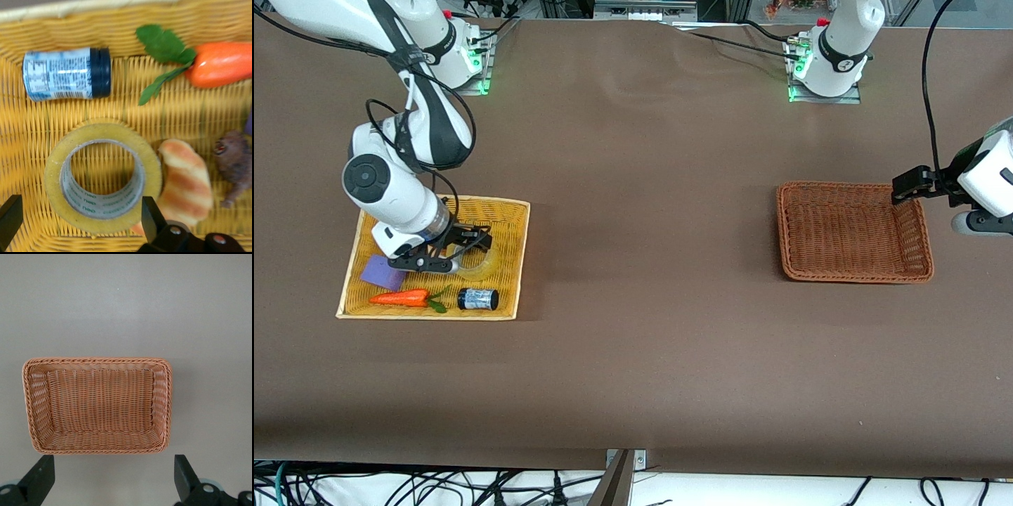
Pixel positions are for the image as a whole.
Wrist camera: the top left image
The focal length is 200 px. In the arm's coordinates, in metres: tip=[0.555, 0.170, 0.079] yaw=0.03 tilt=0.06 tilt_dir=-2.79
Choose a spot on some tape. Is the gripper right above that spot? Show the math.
Tape: pixel (103, 177)
Where the gripper would land: (91, 167)
Gap right in the image ~ 0.014 m
Gap up in the image ~ -0.014 m
Image right, in the arm's axes = (cos(yaw), sin(yaw)) = (cos(0.03), sin(0.03)) = (1.000, 0.030)
Image up, in the arm's axes = (-sin(yaw), cos(yaw)) = (-0.030, 1.000)
Move = gap right * image right + gap up * image up = 0.014 * (1.000, 0.030) + (-0.014) * (-0.030, 1.000) = (0.014, -0.014) m
New position = tip + move = (0.555, 0.170) + (0.014, -0.014) = (0.569, 0.156) m
Length of the move = sqrt(0.014**2 + (-0.014)**2) = 0.01980 m
Lined up (within 0.02 m)? 0.01980 < 0.02, so yes
